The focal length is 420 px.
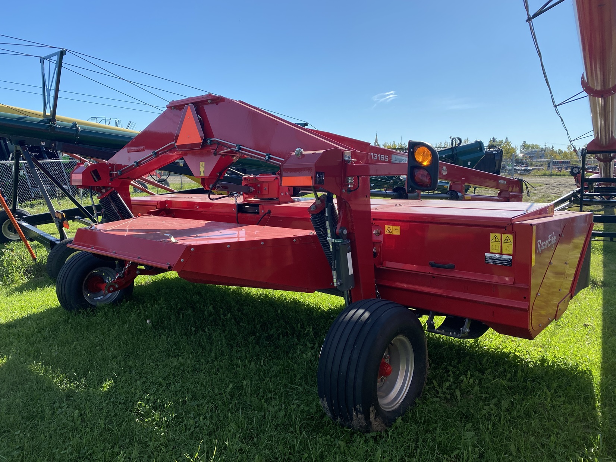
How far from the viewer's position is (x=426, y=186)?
7.80 ft

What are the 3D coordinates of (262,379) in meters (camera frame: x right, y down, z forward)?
(-0.34, 1.11, 3.17)

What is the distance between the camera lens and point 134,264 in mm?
4184

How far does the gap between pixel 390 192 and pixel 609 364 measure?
484 cm

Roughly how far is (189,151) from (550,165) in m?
30.3

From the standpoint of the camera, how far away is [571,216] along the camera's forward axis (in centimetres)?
339

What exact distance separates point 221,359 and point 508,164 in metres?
36.1

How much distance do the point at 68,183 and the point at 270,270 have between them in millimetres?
14008

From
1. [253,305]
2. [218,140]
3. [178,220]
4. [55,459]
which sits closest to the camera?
[55,459]

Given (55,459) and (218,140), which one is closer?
(55,459)

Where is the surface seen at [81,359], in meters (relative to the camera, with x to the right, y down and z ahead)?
(-1.83, 1.04, 3.42)

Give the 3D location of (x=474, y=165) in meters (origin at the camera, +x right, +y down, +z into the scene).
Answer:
(3.63, -1.42, 9.22)

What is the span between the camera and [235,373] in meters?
3.24

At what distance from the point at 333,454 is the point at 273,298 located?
2.70 m

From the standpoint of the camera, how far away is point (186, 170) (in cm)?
663

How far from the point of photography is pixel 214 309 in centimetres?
460

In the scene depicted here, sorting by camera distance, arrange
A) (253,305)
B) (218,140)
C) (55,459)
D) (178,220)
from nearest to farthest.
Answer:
1. (55,459)
2. (218,140)
3. (178,220)
4. (253,305)

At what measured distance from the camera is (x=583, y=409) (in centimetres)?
277

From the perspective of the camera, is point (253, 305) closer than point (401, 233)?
No

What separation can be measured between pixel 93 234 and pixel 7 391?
1.24 metres

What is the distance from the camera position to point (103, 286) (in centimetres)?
459

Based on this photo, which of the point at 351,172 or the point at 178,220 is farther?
the point at 178,220

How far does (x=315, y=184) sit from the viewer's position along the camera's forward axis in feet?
7.84
